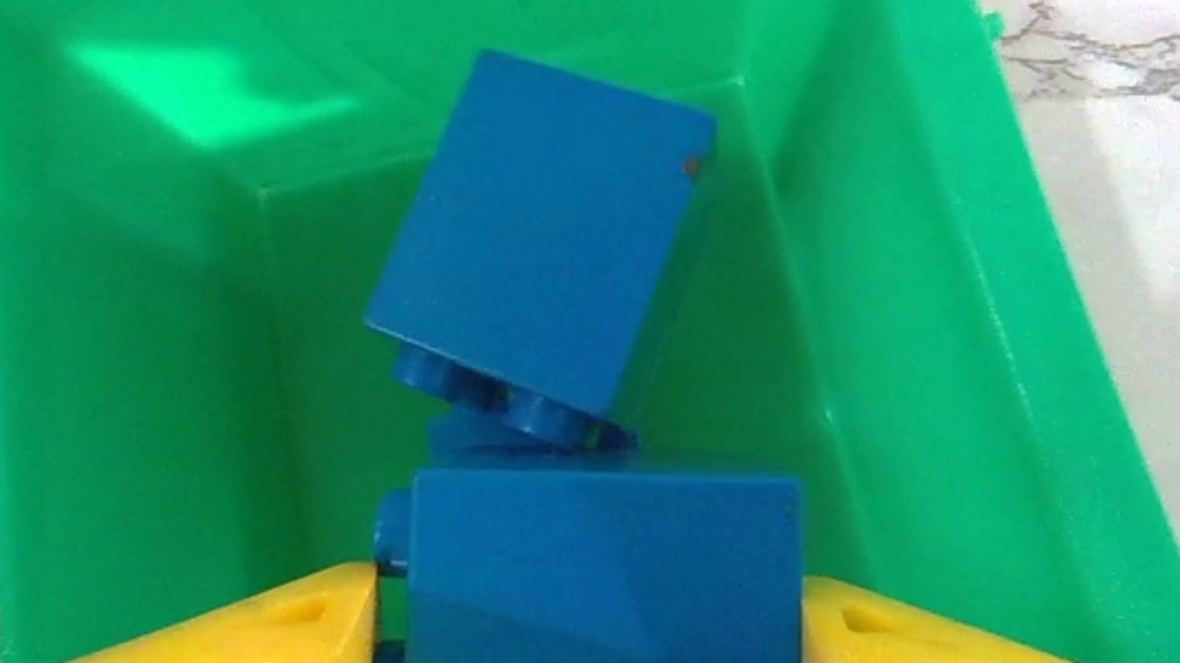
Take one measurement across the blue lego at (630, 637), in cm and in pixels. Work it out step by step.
Physical size ≈ 3.6 cm
Endpoints: (409, 637), (801, 637)
Size in the image = 801 − 409 = 392 px
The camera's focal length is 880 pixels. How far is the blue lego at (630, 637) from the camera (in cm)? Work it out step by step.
Distance from the camera = focal length × physical size ÷ size in the image = 880 × 3.6 ÷ 392 = 8.1 cm
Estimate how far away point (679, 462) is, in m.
0.096
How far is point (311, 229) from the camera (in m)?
0.174
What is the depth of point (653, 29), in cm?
14.4
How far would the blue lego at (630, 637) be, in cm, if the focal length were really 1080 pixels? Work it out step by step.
Distance from the camera = focal length × physical size ÷ size in the image = 1080 × 3.6 ÷ 392 = 9.9 cm
